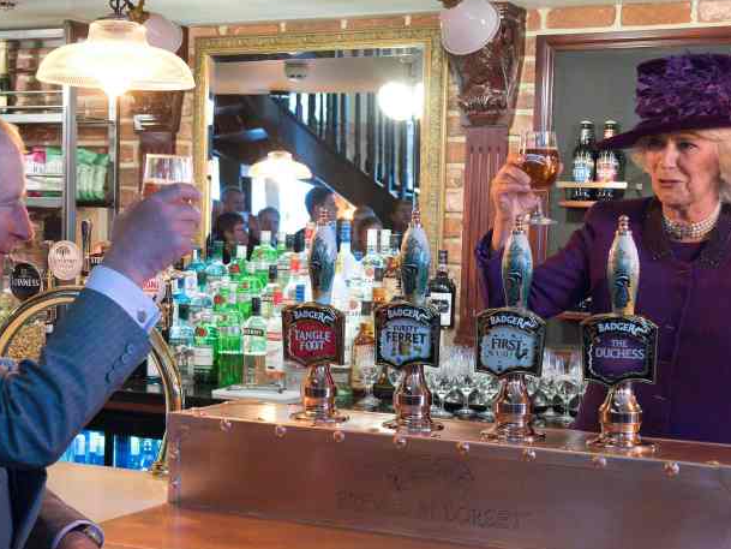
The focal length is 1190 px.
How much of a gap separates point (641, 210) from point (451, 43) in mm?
1824

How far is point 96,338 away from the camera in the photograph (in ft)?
4.39

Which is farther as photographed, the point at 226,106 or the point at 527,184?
the point at 226,106

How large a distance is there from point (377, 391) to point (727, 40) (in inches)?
94.9

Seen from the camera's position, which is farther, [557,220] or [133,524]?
[557,220]

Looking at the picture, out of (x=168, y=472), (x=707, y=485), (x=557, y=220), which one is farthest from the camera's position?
(x=557, y=220)

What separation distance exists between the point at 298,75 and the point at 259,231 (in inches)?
31.9

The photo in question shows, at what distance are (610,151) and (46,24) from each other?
9.51 feet

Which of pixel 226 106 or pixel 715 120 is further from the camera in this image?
pixel 226 106

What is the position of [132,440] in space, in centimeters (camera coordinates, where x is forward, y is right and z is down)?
(397, -78, 56)

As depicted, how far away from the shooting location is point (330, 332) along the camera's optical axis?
2050 millimetres

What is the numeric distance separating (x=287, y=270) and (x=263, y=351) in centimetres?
44

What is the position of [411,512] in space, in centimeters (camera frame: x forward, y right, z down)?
(190, 7, 38)

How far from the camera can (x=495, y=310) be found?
1911 millimetres

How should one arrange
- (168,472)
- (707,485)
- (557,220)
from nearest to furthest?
(707,485) < (168,472) < (557,220)

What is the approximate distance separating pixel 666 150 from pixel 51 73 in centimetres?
184

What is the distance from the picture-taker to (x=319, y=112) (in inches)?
237

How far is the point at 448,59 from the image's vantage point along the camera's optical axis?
5.51 meters

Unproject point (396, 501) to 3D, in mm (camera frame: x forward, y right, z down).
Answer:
(1907, 50, 364)

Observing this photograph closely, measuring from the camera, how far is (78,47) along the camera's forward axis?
3305 mm

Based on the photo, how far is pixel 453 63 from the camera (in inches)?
210

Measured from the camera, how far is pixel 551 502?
5.88ft

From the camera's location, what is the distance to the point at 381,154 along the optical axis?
579cm
